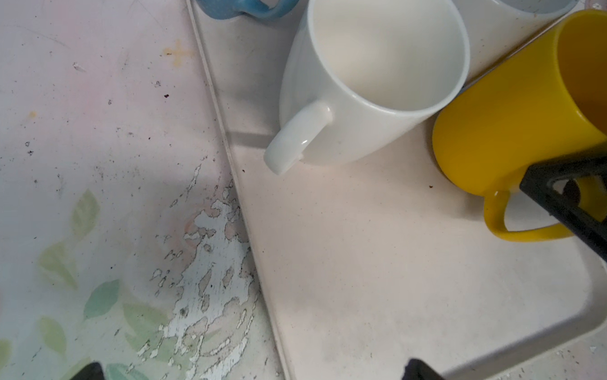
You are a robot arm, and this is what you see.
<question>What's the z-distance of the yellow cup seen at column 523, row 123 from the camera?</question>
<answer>19.7 centimetres</answer>
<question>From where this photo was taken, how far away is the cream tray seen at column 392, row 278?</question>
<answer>23.6 centimetres</answer>
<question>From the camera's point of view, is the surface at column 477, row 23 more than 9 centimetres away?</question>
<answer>yes</answer>
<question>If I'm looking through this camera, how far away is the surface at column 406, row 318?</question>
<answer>23.2 centimetres</answer>
